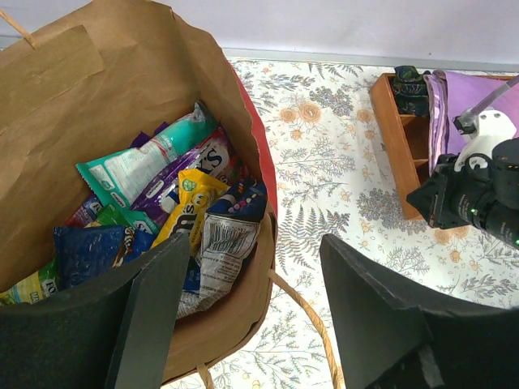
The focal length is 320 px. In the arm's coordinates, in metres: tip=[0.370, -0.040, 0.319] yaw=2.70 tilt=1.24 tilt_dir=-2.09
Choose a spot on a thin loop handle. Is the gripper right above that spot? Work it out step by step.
Thin loop handle: pixel (24, 32)
Where the gripper would land: (223, 274)
Error right in the image ≈ -0.160 m
Error up in the image ≈ 0.160 m
Image right, in the arm's axes = (cos(yaw), sin(yaw)) = (cos(2.70), sin(2.70)) = (-0.904, 0.427)
Image up, in the arm's axes = (-sin(yaw), cos(yaw)) = (-0.427, -0.904)
Move = error right × image right + error up × image up = -0.160 × (-0.904, 0.427) + 0.160 × (-0.427, -0.904) = (0.076, -0.213) m
New position = tip + move = (0.370, -0.040) + (0.076, -0.213) = (0.446, -0.253) m
Distance to move = √(0.076² + (-0.213)²) = 0.226 m
Lined up (within 0.02 m)? 0.226 ≥ 0.02, so no
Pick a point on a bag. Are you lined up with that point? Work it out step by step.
Bag: pixel (117, 68)
Where the gripper would land: (223, 274)
Error right in the image ≈ -0.110 m
Error up in the image ≈ 0.187 m
Image right, in the arm's axes = (cos(yaw), sin(yaw)) = (cos(2.70), sin(2.70)) = (-0.904, 0.427)
Image up, in the arm's axes = (-sin(yaw), cos(yaw)) = (-0.427, -0.904)
Move = error right × image right + error up × image up = -0.110 × (-0.904, 0.427) + 0.187 × (-0.427, -0.904) = (0.020, -0.216) m
New position = tip + move = (0.370, -0.040) + (0.020, -0.216) = (0.390, -0.256) m
Distance to move = √(0.020² + (-0.216)²) = 0.217 m
Lined up (within 0.02 m)? 0.217 ≥ 0.02, so no
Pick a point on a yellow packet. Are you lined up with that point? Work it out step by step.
Yellow packet: pixel (200, 190)
Where the gripper would land: (223, 274)
Error right in the image ≈ -0.024 m
Error up in the image ≈ 0.090 m
Image right, in the arm's axes = (cos(yaw), sin(yaw)) = (cos(2.70), sin(2.70)) = (-0.904, 0.427)
Image up, in the arm's axes = (-sin(yaw), cos(yaw)) = (-0.427, -0.904)
Move = error right × image right + error up × image up = -0.024 × (-0.904, 0.427) + 0.090 × (-0.427, -0.904) = (-0.017, -0.092) m
New position = tip + move = (0.370, -0.040) + (-0.017, -0.092) = (0.353, -0.132) m
Distance to move = √((-0.017)² + (-0.092)²) = 0.094 m
Lined up (within 0.02 m)? 0.094 ≥ 0.02, so no
